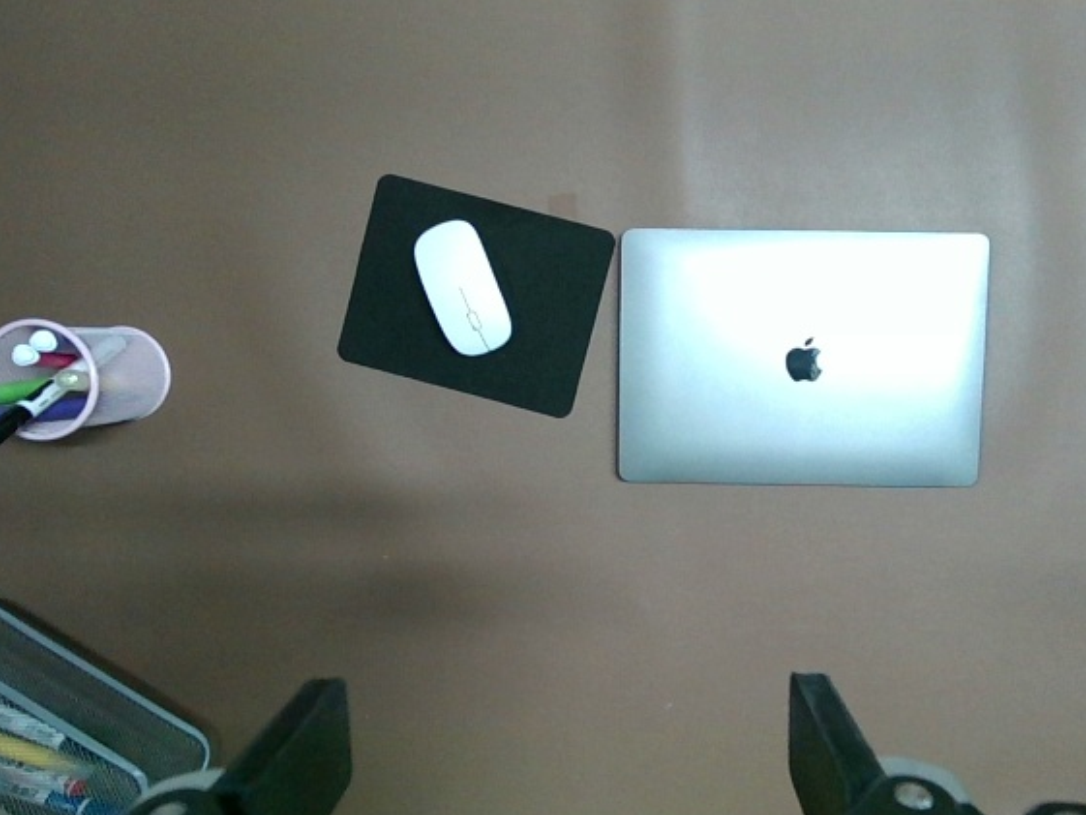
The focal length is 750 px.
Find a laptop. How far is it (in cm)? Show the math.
Location: (788, 357)
Edges: (619, 355), (981, 361)
Size in pixels = √((981 − 619)² + (361 − 355)²) = 362 px
Physical size ≈ 30.1 cm
Distance from the camera = focal length × physical size / size in pixels = 750 × 30.1 / 362 = 62.4 cm
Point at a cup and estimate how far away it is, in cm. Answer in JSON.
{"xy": [130, 386], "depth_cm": 60.4}
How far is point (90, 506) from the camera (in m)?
0.66
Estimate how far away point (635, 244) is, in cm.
62.3
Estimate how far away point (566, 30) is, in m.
0.62
